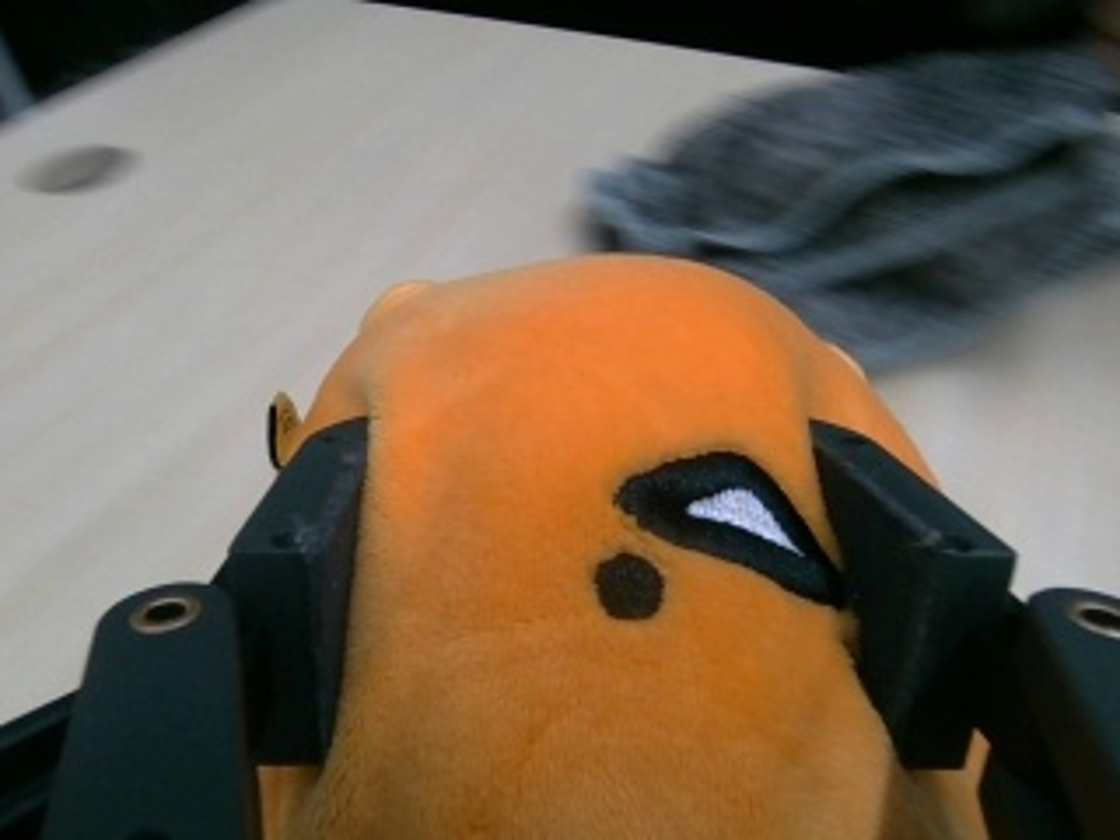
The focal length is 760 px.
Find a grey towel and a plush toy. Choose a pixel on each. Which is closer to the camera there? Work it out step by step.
Grey towel: at (915, 187), depth ≈ 22.4 cm
Plush toy: at (603, 691), depth ≈ 7.1 cm
Compare the depths: 7.1 < 22.4
Closer to the camera: plush toy
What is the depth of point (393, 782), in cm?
7.0
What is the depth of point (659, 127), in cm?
37.3
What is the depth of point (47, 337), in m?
0.290
